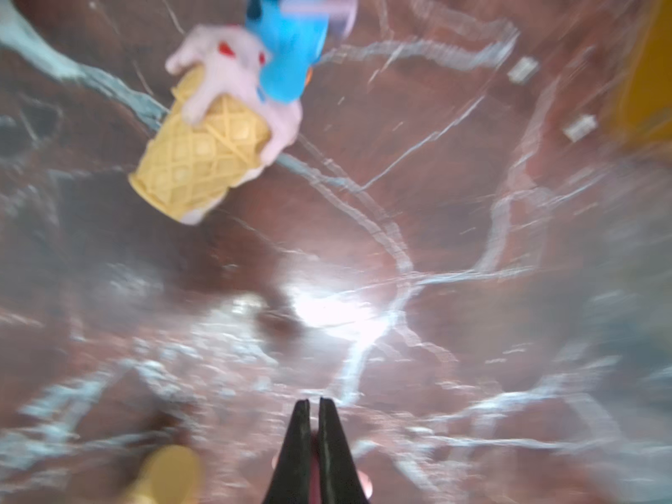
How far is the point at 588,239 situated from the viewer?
19.2cm

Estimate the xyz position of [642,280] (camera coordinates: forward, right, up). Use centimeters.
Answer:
(22.6, 22.3, -1.9)

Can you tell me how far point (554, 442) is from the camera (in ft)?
0.861

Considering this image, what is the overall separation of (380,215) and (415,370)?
98 millimetres

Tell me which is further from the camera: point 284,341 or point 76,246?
point 284,341

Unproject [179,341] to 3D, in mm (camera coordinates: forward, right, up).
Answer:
(123, -71, -38)

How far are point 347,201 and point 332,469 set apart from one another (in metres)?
0.094

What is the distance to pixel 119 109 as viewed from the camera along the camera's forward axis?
0.091 m

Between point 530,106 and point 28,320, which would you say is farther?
point 530,106

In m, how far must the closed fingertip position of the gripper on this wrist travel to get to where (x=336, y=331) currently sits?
0.056

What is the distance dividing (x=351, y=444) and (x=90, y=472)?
139mm

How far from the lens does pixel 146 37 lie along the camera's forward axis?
0.288 ft

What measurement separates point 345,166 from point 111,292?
0.357 ft

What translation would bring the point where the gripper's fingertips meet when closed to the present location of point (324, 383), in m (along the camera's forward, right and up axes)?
(0.063, 0.001, -0.019)

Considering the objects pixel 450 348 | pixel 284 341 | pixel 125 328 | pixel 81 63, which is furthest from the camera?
pixel 450 348

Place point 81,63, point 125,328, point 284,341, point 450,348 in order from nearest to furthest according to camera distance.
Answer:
point 81,63 < point 125,328 < point 284,341 < point 450,348

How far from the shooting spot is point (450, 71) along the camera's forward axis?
0.417 ft

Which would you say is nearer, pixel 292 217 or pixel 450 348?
pixel 292 217

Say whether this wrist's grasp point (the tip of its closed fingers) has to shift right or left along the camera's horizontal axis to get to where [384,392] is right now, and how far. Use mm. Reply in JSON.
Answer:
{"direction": "right", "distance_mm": 37}

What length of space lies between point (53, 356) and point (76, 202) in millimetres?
62

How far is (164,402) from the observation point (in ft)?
0.422

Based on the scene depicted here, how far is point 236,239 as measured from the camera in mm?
118

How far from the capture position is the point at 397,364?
0.171m

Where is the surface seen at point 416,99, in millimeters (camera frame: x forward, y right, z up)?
(126, 34, 62)

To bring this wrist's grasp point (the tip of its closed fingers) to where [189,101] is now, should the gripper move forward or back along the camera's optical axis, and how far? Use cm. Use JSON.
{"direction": "back", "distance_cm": 2.8}

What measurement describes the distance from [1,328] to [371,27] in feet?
0.588

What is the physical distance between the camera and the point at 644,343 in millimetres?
257
